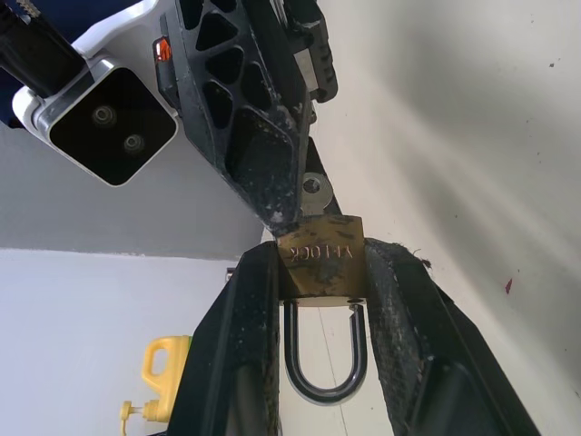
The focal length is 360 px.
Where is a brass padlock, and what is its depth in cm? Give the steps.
Location: (323, 253)
Edge pixels: (283, 261), (364, 259)
Size in pixels = sqrt((364 - 283)^2 + (261 - 259)^2) = 81 px
Physical size: about 2.1 cm
Distance = focal length * physical size / size in pixels = 360 * 2.1 / 81 = 9.3 cm
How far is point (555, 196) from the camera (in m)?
0.136
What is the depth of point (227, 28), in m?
0.088
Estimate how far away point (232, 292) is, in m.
0.074
